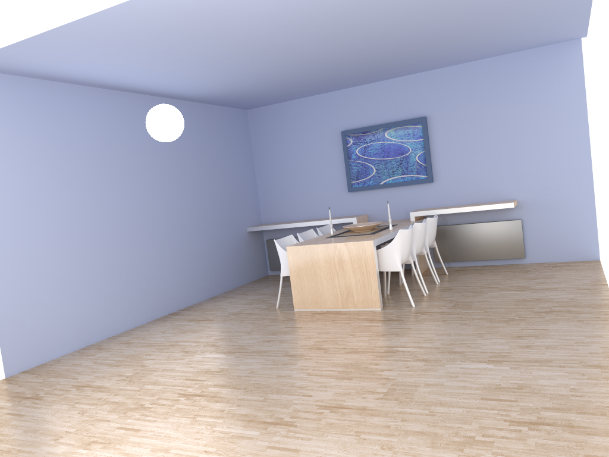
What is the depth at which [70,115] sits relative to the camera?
5436mm

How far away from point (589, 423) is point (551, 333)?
1.50 meters

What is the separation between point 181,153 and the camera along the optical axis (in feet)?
22.8

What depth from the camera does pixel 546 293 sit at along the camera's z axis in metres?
5.20

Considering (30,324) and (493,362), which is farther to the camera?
(30,324)

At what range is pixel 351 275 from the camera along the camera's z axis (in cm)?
546

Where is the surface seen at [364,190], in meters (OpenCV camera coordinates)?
(0.88, -0.56, 7.68)

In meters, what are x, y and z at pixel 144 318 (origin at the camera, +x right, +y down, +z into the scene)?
(-1.86, 1.04, 6.14)

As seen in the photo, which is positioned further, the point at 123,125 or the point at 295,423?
the point at 123,125

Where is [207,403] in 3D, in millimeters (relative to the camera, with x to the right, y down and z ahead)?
(-636, 1145, 3449)

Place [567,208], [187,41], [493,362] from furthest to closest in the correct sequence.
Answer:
[567,208] → [187,41] → [493,362]

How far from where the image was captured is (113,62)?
4889mm

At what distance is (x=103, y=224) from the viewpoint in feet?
18.7

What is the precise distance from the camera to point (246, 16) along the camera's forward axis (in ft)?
13.5

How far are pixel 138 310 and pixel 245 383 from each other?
2768mm

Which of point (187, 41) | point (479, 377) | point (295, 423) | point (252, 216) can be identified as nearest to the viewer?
point (295, 423)

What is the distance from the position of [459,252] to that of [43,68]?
5.38 m

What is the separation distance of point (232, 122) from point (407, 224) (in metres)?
3.17

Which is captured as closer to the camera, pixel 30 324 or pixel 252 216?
pixel 30 324

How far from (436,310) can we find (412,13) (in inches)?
107

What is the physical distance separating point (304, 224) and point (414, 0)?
4038mm

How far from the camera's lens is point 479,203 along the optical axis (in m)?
6.99

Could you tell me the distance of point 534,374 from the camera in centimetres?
326
